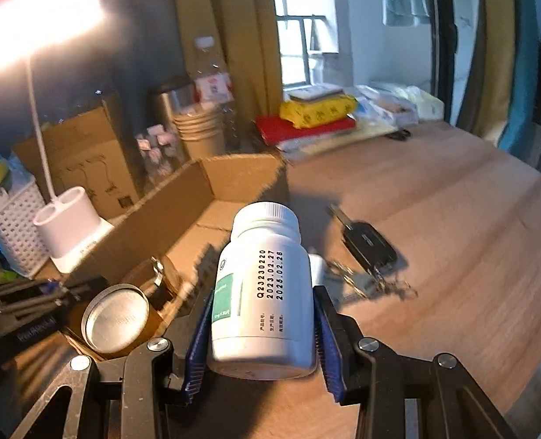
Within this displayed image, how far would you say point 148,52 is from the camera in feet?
1.179

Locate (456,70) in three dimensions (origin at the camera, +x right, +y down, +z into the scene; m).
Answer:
(0.770, -0.615, 0.796)

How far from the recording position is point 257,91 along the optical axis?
0.497m

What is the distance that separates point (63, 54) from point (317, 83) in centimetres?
216.6

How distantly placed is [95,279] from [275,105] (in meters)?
0.465

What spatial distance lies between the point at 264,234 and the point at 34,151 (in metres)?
0.370

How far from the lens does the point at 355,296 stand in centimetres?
22.5

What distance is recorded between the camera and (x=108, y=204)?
363mm

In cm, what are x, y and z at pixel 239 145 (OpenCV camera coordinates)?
(-5.7, -13.4, 48.0)

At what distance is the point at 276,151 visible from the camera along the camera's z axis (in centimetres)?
47.3

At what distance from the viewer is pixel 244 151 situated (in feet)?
1.606

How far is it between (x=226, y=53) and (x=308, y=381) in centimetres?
50.3

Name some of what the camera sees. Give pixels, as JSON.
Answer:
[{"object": "window", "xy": [305, 45]}]

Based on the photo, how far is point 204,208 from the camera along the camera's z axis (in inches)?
13.80

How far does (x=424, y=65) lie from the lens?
68.09 inches

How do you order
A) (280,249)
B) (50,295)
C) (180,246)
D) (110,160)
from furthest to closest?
(110,160), (180,246), (50,295), (280,249)

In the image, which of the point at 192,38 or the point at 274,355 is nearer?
the point at 274,355

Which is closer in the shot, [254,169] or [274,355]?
[274,355]
